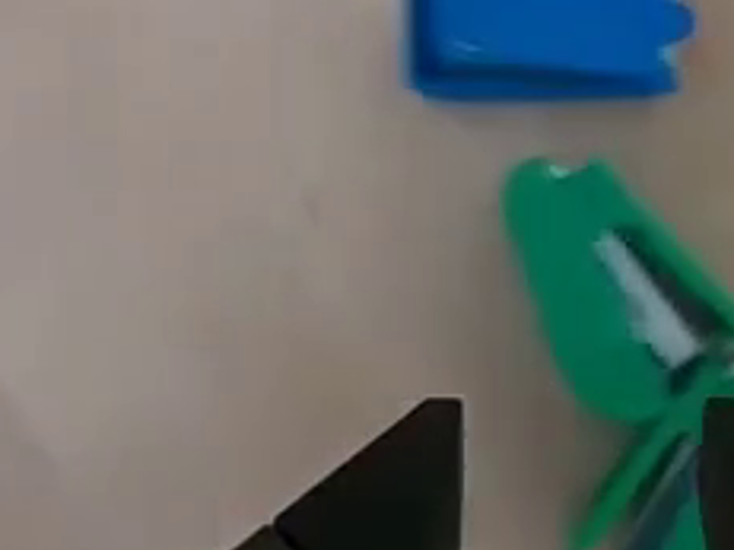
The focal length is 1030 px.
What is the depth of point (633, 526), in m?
0.15
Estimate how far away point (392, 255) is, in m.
0.16
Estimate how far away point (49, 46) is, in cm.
16.4
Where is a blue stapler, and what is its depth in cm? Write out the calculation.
Position in the image: (532, 20)
Endpoints: (408, 20), (694, 20)
Size in the image = 694 − 408 = 286 px
Physical size ≈ 4.0 cm
Distance = focal length × physical size / size in the image = 1030 × 4.0 / 286 = 14.4 cm
